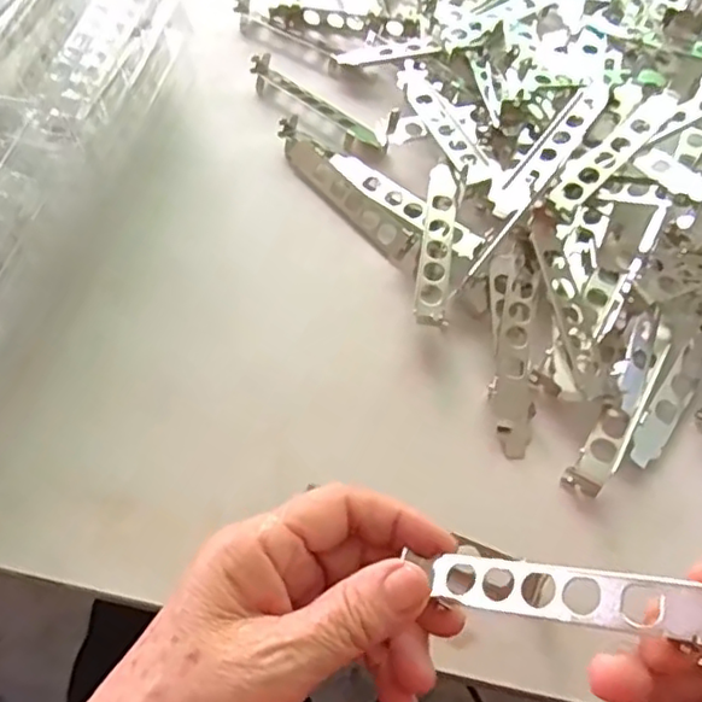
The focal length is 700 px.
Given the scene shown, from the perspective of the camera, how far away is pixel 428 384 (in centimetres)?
39.0

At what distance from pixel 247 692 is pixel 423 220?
0.286 metres

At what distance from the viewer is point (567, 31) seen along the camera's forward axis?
49.9cm

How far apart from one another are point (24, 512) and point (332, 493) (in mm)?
190

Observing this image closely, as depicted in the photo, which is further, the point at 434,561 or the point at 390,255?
the point at 390,255

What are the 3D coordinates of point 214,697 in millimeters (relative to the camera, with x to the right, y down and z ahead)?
(-44, 112, 226)

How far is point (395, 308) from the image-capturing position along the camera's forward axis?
0.413m

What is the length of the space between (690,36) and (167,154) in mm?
379

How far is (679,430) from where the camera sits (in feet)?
1.191

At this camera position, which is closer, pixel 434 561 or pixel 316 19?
pixel 434 561

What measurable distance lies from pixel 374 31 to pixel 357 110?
7.9 centimetres

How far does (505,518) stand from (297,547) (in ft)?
0.429

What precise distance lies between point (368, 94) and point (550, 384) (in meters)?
0.251

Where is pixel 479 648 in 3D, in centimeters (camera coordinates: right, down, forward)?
(5.9, 13.6, 31.8)

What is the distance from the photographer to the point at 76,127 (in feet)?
1.323

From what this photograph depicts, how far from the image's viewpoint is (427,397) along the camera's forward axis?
0.385 m

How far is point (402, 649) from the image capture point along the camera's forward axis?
0.266 meters

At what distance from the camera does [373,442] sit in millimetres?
372

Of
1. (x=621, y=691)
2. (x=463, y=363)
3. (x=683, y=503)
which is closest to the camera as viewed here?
(x=621, y=691)

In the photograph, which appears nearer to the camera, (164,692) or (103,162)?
(164,692)

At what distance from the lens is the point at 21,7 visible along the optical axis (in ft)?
1.381

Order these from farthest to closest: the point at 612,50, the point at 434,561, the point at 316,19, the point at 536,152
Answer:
the point at 316,19, the point at 612,50, the point at 536,152, the point at 434,561

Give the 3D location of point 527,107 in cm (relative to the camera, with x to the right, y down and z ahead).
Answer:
(11.5, -15.8, 45.3)
